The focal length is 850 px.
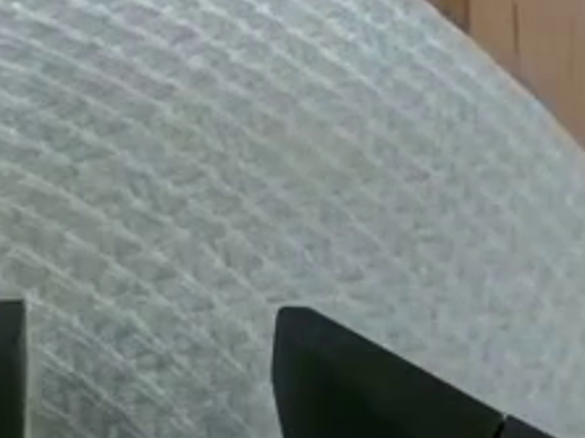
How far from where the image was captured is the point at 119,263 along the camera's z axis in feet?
0.40

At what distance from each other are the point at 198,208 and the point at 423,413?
5.8 cm

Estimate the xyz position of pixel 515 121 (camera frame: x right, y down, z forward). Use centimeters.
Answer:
(3.8, -1.7, 16.3)

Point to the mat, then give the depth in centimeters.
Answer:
(297,64), 14.7 centimeters

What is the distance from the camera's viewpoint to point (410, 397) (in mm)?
84

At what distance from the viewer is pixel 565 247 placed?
6.18 inches

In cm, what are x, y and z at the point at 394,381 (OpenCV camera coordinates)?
(0.9, 1.6, 8.8)

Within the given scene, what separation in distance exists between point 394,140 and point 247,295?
0.04 m

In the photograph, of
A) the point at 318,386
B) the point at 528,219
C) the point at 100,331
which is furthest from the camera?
the point at 528,219

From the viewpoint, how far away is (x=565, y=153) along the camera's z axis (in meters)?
0.17

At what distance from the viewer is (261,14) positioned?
14.8 cm

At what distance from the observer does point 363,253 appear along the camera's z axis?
14.0 centimetres

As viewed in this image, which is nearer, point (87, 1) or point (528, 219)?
point (87, 1)

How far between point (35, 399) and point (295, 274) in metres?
0.04

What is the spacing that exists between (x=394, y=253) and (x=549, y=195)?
0.111 feet

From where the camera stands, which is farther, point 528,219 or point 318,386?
point 528,219

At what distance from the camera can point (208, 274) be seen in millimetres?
127

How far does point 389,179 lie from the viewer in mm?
147
